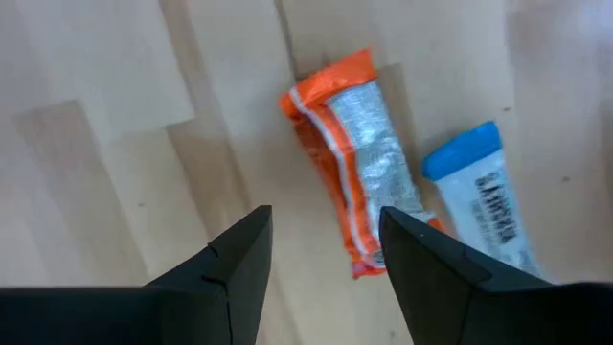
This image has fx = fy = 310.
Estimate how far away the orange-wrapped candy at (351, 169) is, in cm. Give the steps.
Physical span ≈ 3.4 cm
Endpoints: (323, 182), (401, 149)
Span in the image = √((401 - 323)² + (182 - 149)²) = 85 px
Depth = focal length · physical span / span in the image = 310 · 3.4 / 85 = 12.4 cm
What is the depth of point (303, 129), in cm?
12.0
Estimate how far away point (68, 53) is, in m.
0.12
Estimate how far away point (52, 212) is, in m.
0.14
